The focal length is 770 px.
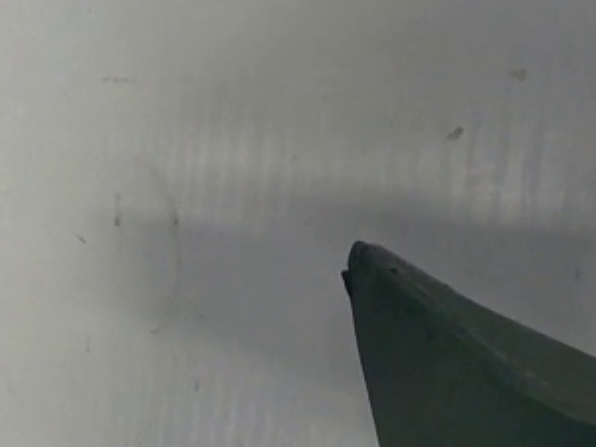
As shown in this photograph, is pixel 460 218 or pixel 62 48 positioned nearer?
pixel 460 218

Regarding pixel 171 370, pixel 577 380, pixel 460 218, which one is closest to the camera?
pixel 577 380

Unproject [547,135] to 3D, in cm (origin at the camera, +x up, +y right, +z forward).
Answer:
(1.8, 4.9, 16.2)

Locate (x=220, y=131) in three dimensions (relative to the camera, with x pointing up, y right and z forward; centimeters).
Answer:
(2.2, -1.9, 18.6)

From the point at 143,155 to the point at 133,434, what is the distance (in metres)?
0.072

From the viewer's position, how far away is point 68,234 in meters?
0.204

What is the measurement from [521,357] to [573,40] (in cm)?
8.5

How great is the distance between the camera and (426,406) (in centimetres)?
11.4

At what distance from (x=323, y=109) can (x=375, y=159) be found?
0.016 metres

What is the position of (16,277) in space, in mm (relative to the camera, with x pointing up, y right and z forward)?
(-16, -79, 210)

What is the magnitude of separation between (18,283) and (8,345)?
0.018m

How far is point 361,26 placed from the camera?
6.84 inches

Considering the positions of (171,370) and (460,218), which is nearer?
(460,218)

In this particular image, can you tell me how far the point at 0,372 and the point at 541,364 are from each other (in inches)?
6.53

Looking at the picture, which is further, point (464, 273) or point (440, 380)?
point (464, 273)

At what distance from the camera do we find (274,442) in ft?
0.607

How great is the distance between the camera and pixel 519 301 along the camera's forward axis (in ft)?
0.542

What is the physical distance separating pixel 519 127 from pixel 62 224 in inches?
4.61

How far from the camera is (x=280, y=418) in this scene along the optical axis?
18.4 cm

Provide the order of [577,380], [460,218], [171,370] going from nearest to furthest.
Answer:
[577,380]
[460,218]
[171,370]

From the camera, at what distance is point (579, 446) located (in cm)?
7.4

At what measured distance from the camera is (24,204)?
20.9 cm

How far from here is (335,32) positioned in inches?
6.92
